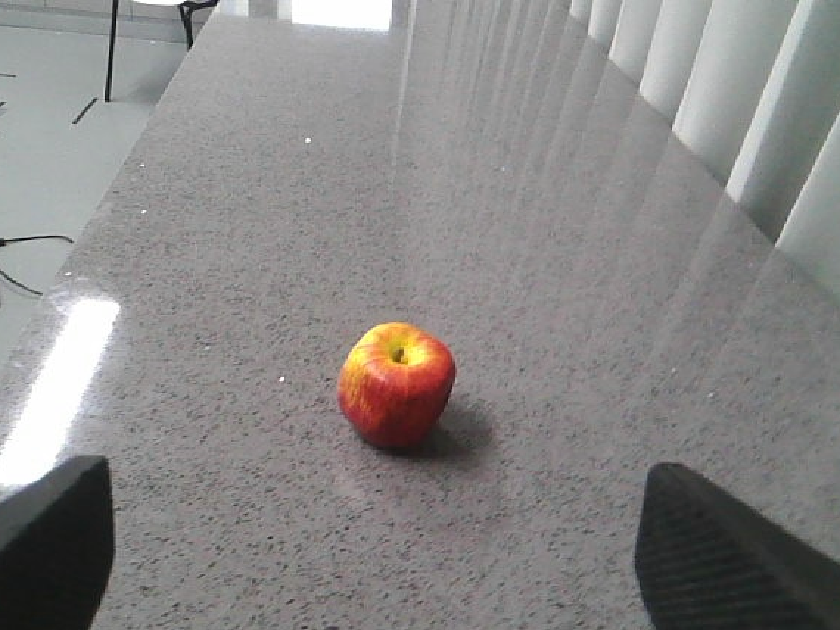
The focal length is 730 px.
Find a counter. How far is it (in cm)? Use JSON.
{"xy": [282, 178], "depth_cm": 75.2}
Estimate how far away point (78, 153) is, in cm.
263.9
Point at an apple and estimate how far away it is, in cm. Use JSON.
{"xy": [397, 384], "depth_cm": 41.8}
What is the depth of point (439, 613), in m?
0.372
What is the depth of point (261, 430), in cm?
46.0
